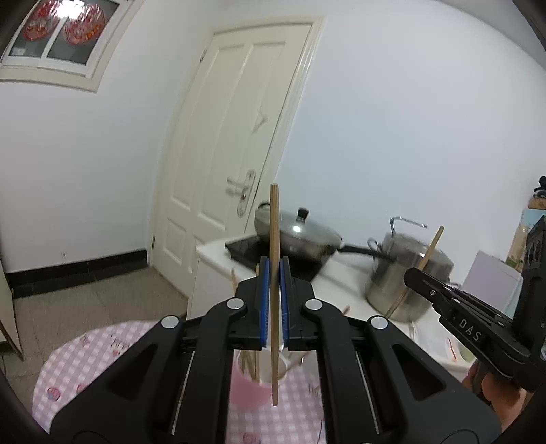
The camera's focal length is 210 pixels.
**Question:** Locate the pink cup with one point. Not visible? Then just say 'not visible'.
**Answer:** [246, 389]

**Question:** How far away does the white door seen at [232, 137] sit from the point where this was shot? Not visible? Then just say 'not visible'.
**Answer:** 113.6 cm

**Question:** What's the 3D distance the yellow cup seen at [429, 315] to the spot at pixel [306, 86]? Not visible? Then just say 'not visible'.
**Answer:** not visible

